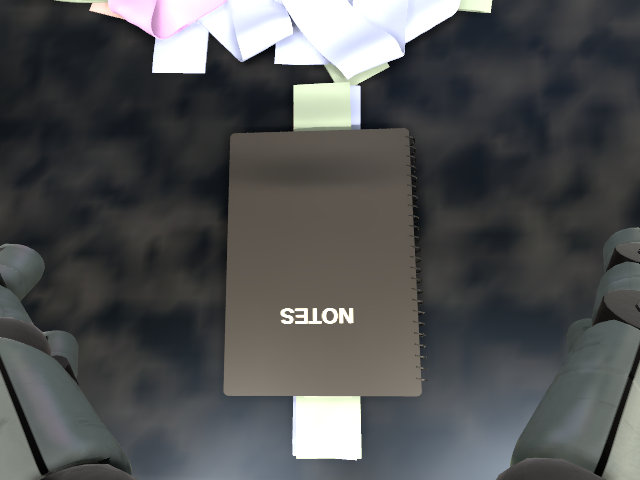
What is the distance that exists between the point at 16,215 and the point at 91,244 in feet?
0.250

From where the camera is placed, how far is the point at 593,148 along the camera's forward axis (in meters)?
0.282

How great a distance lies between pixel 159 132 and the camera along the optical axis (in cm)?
30.0

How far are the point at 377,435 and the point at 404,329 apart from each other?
8.8cm

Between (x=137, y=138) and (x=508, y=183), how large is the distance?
0.330 meters

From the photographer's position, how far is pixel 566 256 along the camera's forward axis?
271 mm

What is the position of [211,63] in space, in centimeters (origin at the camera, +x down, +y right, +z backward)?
(-16.4, -10.1, -30.8)

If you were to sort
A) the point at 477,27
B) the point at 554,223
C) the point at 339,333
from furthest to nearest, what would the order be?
the point at 477,27 → the point at 554,223 → the point at 339,333

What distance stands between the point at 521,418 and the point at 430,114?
25.8 centimetres

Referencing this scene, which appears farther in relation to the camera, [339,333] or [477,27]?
[477,27]

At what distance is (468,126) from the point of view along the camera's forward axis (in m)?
0.289

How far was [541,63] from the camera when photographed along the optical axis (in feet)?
0.965

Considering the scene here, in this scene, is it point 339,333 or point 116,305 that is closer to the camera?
point 339,333

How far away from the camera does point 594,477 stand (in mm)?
38

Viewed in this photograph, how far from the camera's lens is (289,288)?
10.19 inches

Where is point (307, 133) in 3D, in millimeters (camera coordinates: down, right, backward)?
(-89, -10, -276)

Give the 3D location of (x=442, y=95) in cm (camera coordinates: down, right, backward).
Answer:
(-12.8, 10.9, -29.4)

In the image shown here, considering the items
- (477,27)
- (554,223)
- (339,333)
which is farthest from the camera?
(477,27)

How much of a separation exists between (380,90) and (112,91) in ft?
0.813

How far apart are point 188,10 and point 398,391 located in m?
0.378

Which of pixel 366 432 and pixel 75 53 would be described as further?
pixel 75 53

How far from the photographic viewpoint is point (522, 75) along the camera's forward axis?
0.963 ft

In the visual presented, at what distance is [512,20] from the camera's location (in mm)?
301
